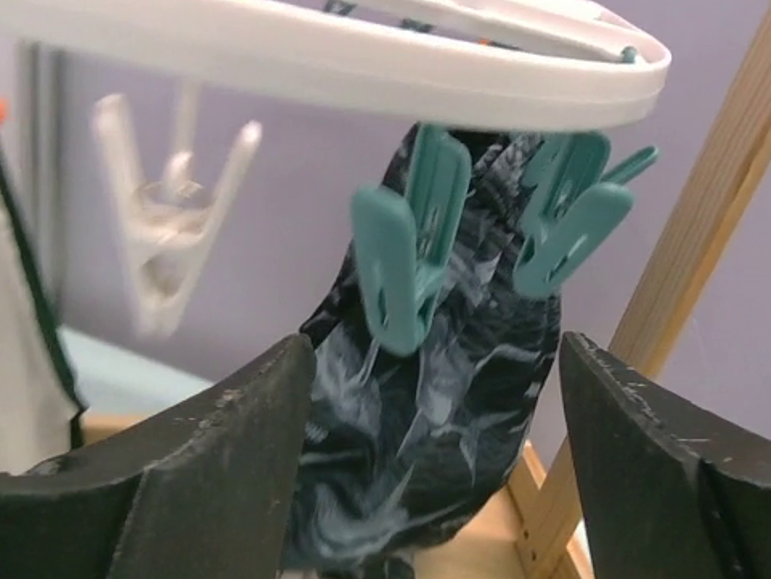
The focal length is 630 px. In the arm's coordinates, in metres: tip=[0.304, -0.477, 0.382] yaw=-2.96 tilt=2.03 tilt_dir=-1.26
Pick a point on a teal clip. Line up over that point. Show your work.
Teal clip: pixel (580, 203)
Going straight down, the gripper lands at: (426, 345)
Error right in the picture ~ 0.037 m
Error up in the picture ~ 0.041 m
Picture right, in the arm's axes = (cos(yaw), sin(yaw)) = (cos(-2.96), sin(-2.96)) = (-0.984, -0.181)
Picture up, in the arm's axes = (-sin(yaw), cos(yaw)) = (0.181, -0.984)
Move = error right * picture right + error up * picture up = 0.037 * (-0.984, -0.181) + 0.041 * (0.181, -0.984) = (-0.029, -0.047) m
Goal = tip + move = (0.304, -0.477) + (-0.029, -0.047) = (0.275, -0.524) m
Distance to move = sqrt((-0.029)**2 + (-0.047)**2) = 0.055 m
Lined up before the move (within 0.02 m)? 0.055 >= 0.02, so no
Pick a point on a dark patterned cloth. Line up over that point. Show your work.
Dark patterned cloth: pixel (415, 436)
Going straight down, the gripper lands at: (426, 345)
Error right in the picture ~ 0.024 m
Error up in the picture ~ 0.133 m (measured in the arm's xy plane; from this camera angle, the point appears below the landing spot)
Picture right, in the arm's axes = (cos(yaw), sin(yaw)) = (cos(-2.96), sin(-2.96)) = (-0.984, -0.181)
Picture up, in the arm's axes = (-sin(yaw), cos(yaw)) = (0.181, -0.984)
Move = error right * picture right + error up * picture up = 0.024 * (-0.984, -0.181) + 0.133 * (0.181, -0.984) = (0.000, -0.135) m
Goal = tip + move = (0.304, -0.477) + (0.000, -0.135) = (0.304, -0.612) m
Distance to move = sqrt(0.000**2 + (-0.135)**2) = 0.135 m
Lined up before the move (within 0.02 m)? 0.135 >= 0.02, so no
